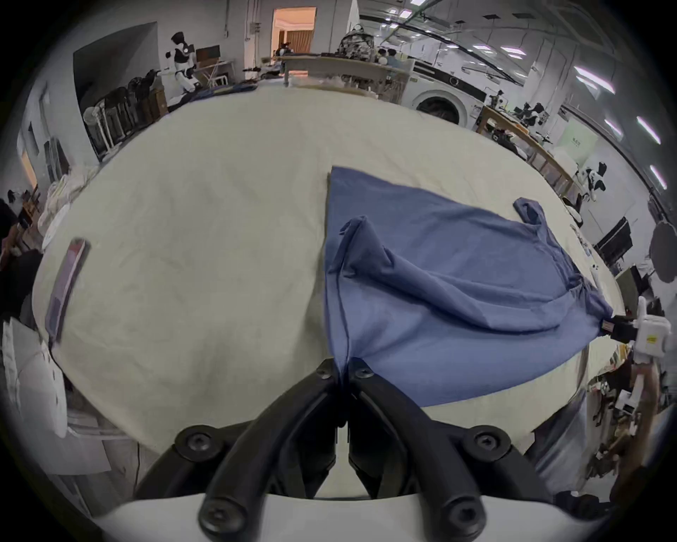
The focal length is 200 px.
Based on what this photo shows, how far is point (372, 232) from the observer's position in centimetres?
18.2

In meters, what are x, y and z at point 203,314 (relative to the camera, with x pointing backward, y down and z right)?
(-0.151, 0.039, -0.121)

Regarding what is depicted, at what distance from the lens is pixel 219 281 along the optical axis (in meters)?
0.168

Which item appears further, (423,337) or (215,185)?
(215,185)

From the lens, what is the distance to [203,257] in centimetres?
17.5

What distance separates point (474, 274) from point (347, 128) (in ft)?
1.287

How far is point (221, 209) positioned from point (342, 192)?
15.4 cm

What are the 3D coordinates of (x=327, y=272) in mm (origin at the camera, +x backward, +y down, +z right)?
(-190, 1, -11)

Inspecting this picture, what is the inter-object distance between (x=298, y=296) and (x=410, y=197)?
0.211 m

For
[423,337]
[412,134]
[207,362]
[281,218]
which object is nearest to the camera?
[207,362]

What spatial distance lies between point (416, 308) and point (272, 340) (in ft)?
0.429

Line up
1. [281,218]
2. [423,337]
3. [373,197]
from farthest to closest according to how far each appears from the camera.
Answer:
[373,197]
[281,218]
[423,337]

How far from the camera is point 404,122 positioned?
0.498 meters

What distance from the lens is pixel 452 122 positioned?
42.06 inches

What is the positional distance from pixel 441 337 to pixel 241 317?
0.183 meters

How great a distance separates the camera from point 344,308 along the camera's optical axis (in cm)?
16.2

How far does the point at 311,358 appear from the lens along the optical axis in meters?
0.154

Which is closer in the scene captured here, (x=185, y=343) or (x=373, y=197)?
(x=185, y=343)

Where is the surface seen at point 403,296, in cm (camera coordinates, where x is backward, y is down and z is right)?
(-18.0, 2.3, 6.0)

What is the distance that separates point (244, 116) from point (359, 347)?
55.3 centimetres

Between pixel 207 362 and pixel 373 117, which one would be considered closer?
pixel 207 362

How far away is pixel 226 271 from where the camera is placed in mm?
174

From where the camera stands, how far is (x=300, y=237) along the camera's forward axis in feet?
0.680
